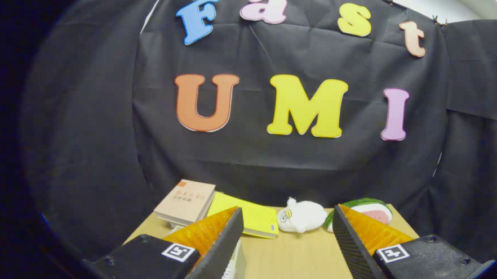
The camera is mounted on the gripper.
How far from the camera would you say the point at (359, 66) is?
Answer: Approximately 627 mm.
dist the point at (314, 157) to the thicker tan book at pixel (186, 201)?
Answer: Somewhere around 556 mm.
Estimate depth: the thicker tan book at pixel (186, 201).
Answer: About 552 mm from the camera.
